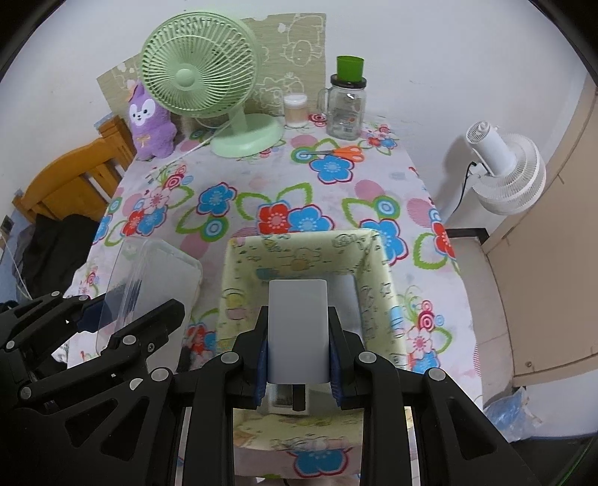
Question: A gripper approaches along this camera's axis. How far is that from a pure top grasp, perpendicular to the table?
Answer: 32 degrees

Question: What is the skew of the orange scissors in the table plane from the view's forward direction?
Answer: 89 degrees

